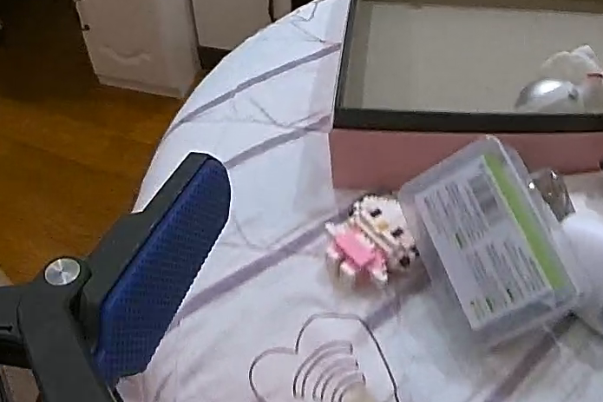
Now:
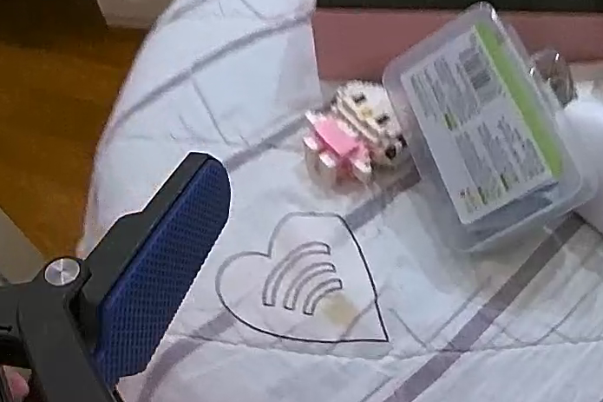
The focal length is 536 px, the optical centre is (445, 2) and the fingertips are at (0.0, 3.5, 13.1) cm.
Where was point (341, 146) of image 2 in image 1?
[360, 256]
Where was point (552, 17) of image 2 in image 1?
[549, 136]
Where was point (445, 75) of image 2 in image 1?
[456, 199]
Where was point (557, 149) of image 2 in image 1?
[555, 266]
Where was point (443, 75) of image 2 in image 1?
[454, 198]
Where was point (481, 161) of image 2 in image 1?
[488, 276]
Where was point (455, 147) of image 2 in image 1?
[465, 262]
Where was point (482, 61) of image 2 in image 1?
[490, 187]
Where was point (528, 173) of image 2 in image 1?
[531, 287]
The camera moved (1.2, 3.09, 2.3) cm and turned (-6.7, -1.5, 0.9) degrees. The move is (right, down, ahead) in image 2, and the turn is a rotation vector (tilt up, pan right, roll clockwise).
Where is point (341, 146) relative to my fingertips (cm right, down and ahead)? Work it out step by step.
In image 1: (360, 256)
Lens distortion: too large to triangulate
Depth by eye ≈ 21.9 cm
Right of the camera ≈ -4.4 cm
Down from the camera ≈ 6.1 cm
Offset = (right, down, depth) − fingertips = (-4.4, 6.1, 21.9) − (0.0, 3.5, 13.1) = (-4.4, 2.6, 8.8) cm
Would the fingertips close on that exact spot? no
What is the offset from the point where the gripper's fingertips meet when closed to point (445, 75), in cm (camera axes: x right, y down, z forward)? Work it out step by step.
In image 1: (456, 199)
Lens distortion: too large to triangulate
Depth by eye ≈ 21.5 cm
Right of the camera = (x − centre x) × depth ÷ focal length = (445 − 445) × 21.5 ÷ 536 = 0.0 cm
Down from the camera = (y − centre y) × depth ÷ focal length = (75 − 2) × 21.5 ÷ 536 = 2.9 cm
Offset = (right, down, depth) − fingertips = (0.0, 2.9, 21.5) − (0.0, 3.5, 13.1) = (0.0, -0.6, 8.4) cm
Would the fingertips close on that exact spot? no
